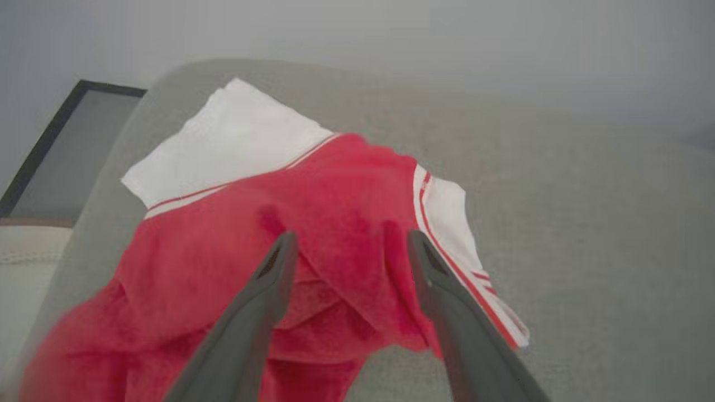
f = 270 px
Between the spot at (119, 346) and the spot at (434, 382), what's closest to the camera?
Answer:
The spot at (119, 346)
